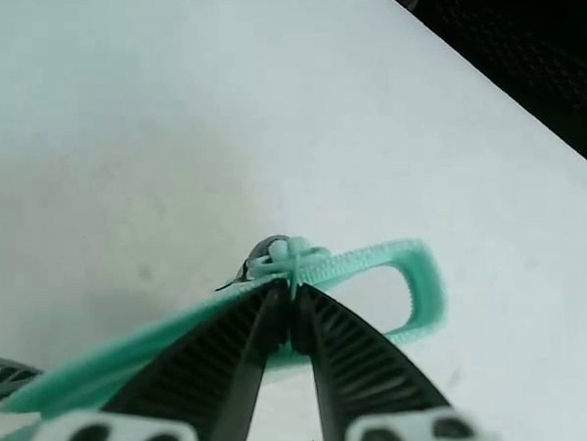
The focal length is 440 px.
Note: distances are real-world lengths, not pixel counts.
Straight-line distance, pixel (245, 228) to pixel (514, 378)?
Around 0.219 m, point to point.
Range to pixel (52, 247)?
0.283 m from the camera.
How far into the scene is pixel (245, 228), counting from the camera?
0.299 m.
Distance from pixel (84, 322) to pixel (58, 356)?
Approximately 0.025 m.
